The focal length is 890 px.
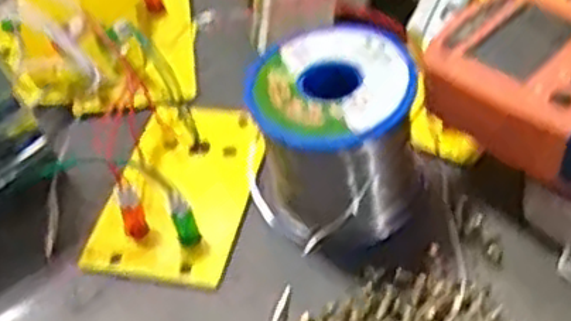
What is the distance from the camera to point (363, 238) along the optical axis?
1.194 ft

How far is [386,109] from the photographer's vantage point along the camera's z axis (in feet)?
1.067

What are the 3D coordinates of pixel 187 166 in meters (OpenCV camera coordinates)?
(-0.044, 0.002, 0.402)

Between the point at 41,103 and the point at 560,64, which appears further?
the point at 41,103

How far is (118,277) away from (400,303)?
11.4 centimetres

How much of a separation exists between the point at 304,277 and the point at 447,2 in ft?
0.472

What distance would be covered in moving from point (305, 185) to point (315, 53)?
5.5 centimetres

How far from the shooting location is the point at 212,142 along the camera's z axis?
40.6cm

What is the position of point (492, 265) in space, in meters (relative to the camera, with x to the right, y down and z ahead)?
(0.081, 0.041, 0.346)

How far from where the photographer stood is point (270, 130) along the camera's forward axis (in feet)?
1.092

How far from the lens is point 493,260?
1.138 feet

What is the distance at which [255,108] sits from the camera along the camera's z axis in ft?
1.111

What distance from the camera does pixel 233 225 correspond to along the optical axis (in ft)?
1.234

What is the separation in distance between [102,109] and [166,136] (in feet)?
0.157

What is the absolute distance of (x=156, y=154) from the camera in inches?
15.85

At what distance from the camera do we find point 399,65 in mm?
337

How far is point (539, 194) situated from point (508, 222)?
22 mm

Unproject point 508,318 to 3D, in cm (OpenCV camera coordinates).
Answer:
(8.1, 5.8, 32.3)

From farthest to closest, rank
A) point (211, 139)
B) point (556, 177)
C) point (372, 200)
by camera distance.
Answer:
1. point (211, 139)
2. point (372, 200)
3. point (556, 177)

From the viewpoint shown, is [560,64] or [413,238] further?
[413,238]

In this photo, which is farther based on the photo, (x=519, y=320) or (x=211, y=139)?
(x=211, y=139)

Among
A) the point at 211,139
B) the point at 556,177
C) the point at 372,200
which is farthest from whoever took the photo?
the point at 211,139

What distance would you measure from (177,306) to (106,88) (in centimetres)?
13.2
